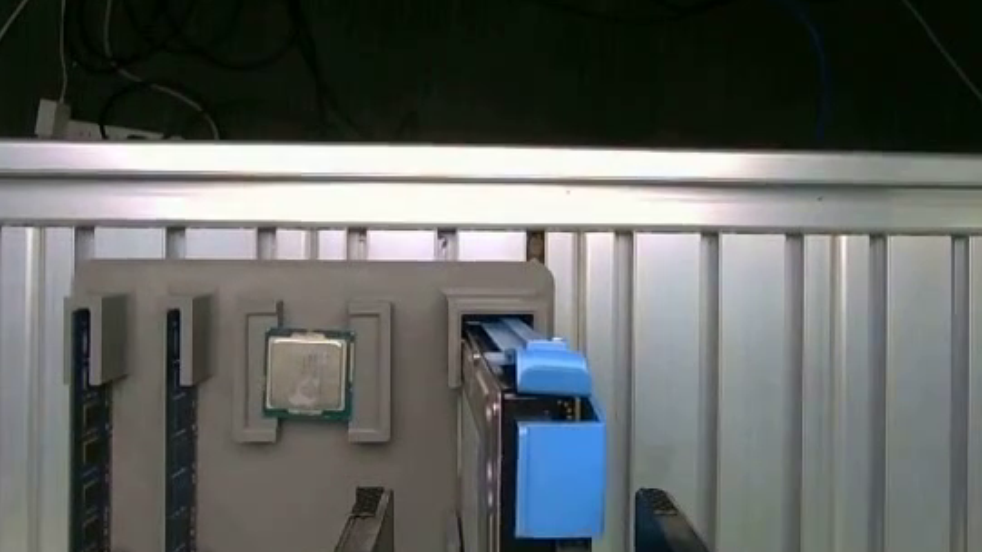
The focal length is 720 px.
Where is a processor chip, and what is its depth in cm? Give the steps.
Pixel: (307, 362)
Edge pixels: (306, 418), (310, 331)
Apparent size = sqrt((310 - 306)^2 + (418 - 331)^2) = 87 px
Actual size ≈ 3.6 cm
Distance from the camera = focal length * actual size / apparent size = 720 * 3.6 / 87 = 29.8 cm
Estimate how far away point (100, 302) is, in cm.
28.4
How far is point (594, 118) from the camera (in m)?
1.18
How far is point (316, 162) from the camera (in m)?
0.32
